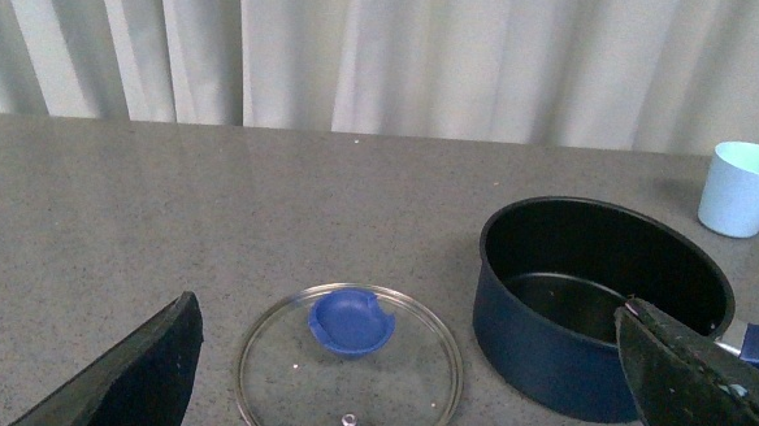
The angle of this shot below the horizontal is 33 degrees.
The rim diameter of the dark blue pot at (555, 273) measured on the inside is 6.0 in.
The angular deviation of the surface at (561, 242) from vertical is 3 degrees.
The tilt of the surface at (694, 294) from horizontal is 84 degrees.
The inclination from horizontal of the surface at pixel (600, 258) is 87 degrees.
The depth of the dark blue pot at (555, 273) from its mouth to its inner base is 3.3 in.
